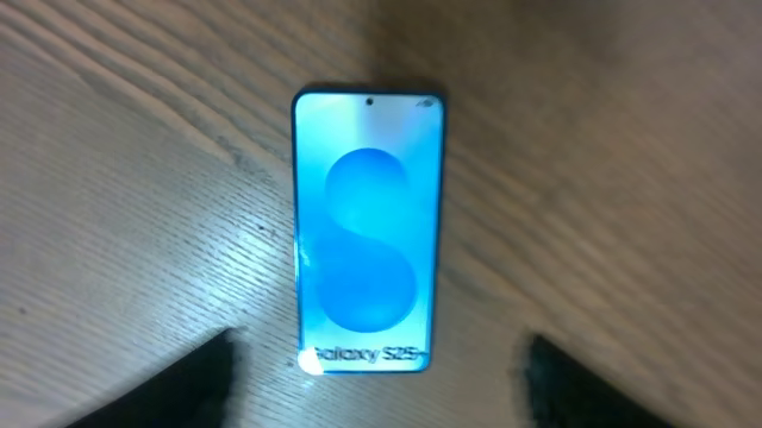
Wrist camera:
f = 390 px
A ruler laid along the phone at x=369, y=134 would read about 157 millimeters.
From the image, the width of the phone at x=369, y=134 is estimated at 75 millimeters.
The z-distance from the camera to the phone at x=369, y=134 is 192 millimeters.
